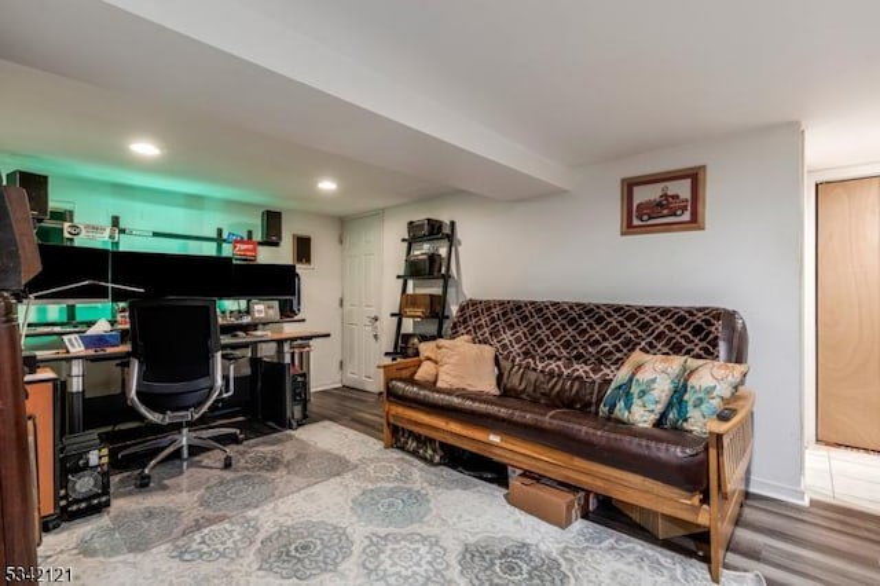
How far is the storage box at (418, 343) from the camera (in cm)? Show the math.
Opposite edges: (399, 345), (435, 345)
True size ≈ 35.1 cm
Size in pixels = 435 − 399 = 36 px
Focal length ≈ 430 px
Distance = focal length × true size ÷ size in pixels = 430 × 35.1 ÷ 36 = 419.2 cm
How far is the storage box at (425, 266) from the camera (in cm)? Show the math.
Opposite edges: (404, 265), (442, 264)
True size ≈ 36.8 cm
Size in pixels = √((442 − 404)² + (265 − 264)²) = 38 px
Distance = focal length × true size ÷ size in pixels = 430 × 36.8 ÷ 38 = 416.4 cm
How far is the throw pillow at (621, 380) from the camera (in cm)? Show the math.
Opposite edges: (641, 350), (601, 416)
True size ≈ 43.6 cm
Size in pixels = √((641 − 601)² + (416 − 350)²) = 77 px
Distance = focal length × true size ÷ size in pixels = 430 × 43.6 ÷ 77 = 243.5 cm
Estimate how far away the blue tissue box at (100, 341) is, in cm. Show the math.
Opposite edges: (81, 341), (121, 337)
True size ≈ 28.2 cm
Size in pixels = √((121 − 81)² + (341 − 337)²) = 40 px
Distance = focal length × true size ÷ size in pixels = 430 × 28.2 ÷ 40 = 303.1 cm
